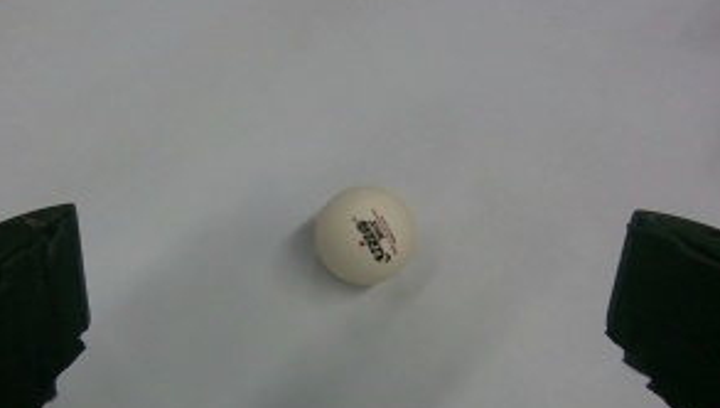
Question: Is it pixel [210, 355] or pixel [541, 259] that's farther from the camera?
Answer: pixel [541, 259]

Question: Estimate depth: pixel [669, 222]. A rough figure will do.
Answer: approx. 8 centimeters

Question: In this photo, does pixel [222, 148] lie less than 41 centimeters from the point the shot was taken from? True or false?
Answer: true

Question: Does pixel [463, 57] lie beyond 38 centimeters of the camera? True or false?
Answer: false

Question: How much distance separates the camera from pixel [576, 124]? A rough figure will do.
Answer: approx. 29 centimeters

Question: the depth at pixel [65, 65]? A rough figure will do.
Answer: approx. 27 centimeters

